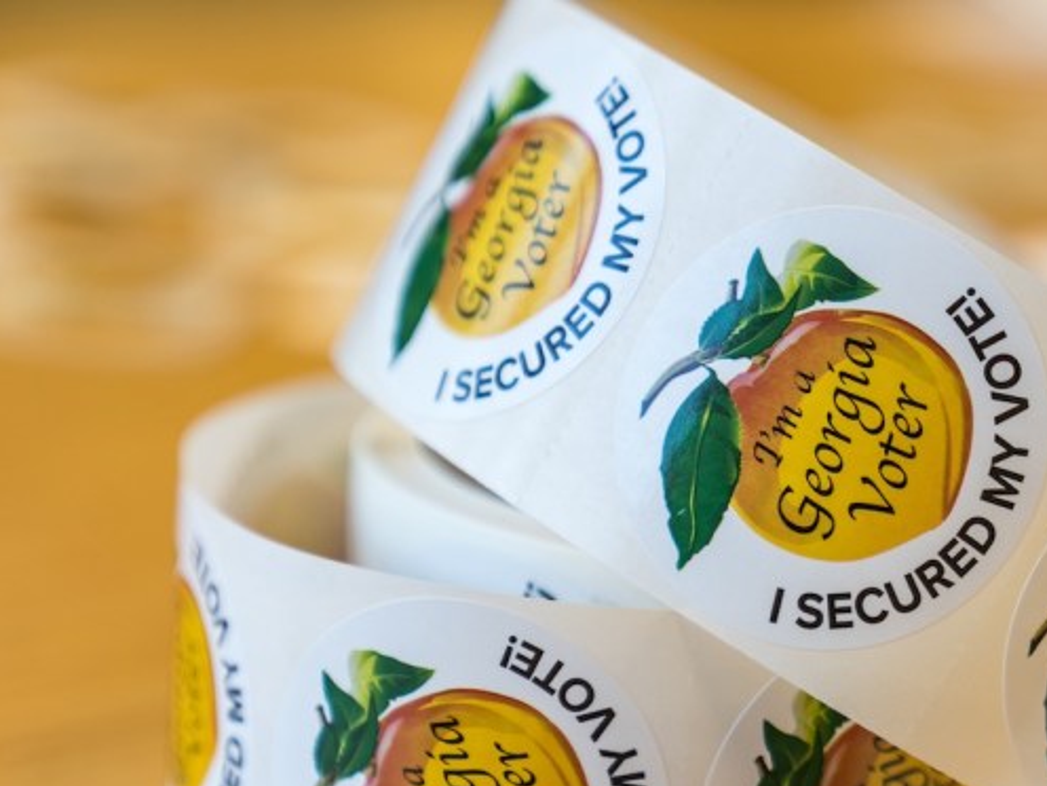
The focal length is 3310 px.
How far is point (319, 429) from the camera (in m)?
0.443
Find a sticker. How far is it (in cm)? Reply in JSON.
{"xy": [834, 427], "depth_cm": 36.6}
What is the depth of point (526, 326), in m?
0.383
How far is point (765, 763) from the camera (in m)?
0.375
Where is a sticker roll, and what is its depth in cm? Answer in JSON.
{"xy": [539, 778], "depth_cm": 37.2}
